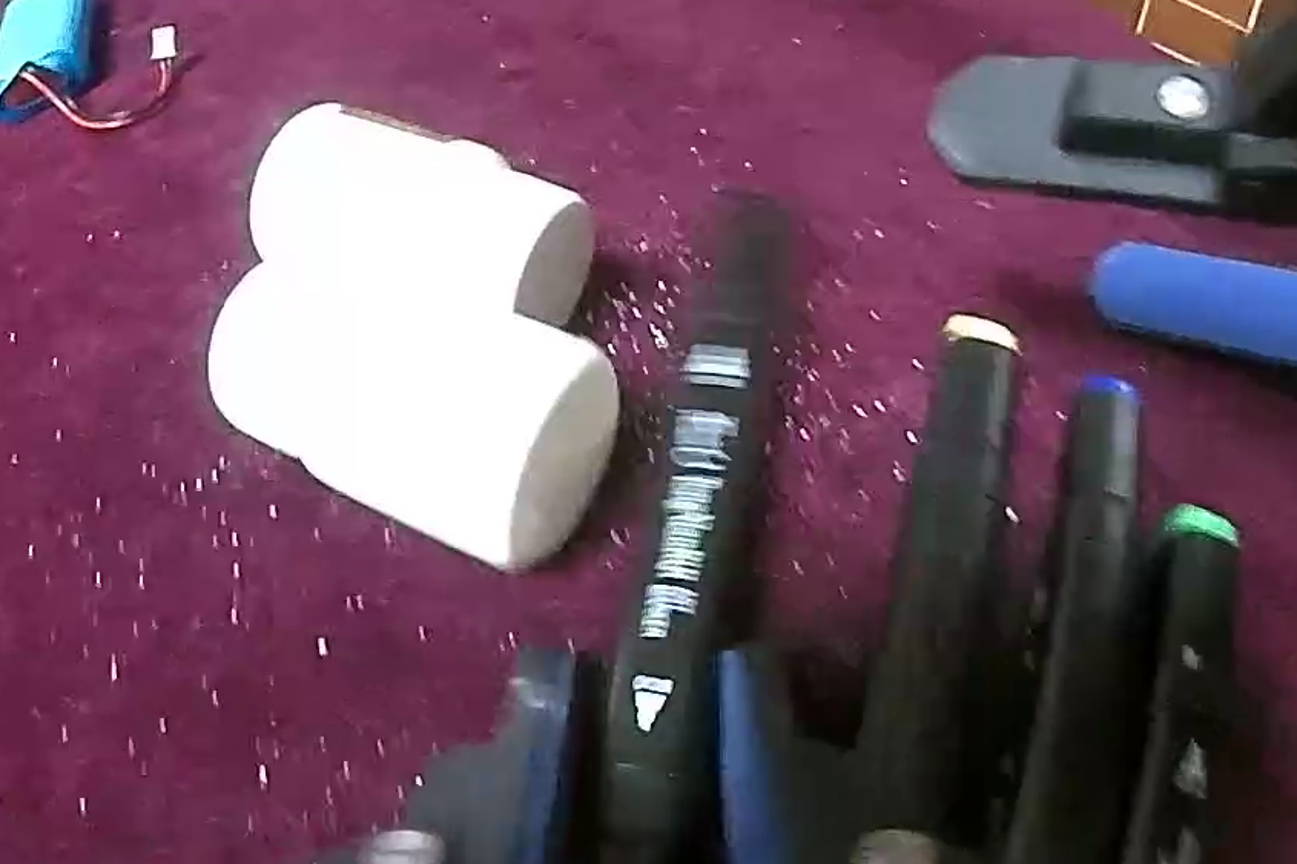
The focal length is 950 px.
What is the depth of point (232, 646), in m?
0.133
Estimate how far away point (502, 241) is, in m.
0.143
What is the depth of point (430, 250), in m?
0.142
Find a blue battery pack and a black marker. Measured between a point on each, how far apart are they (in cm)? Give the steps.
Blue battery pack: at (46, 28), depth ≈ 22.9 cm
Black marker: at (694, 548), depth ≈ 13.3 cm
Offset in the image plane ≈ 23.7 cm
Depth offset = 22.9 - 13.3 = 9.6 cm
Distance = √(offset in the image plane² + depth offset²) = √(23.7² + 9.6²) = 25.6 cm
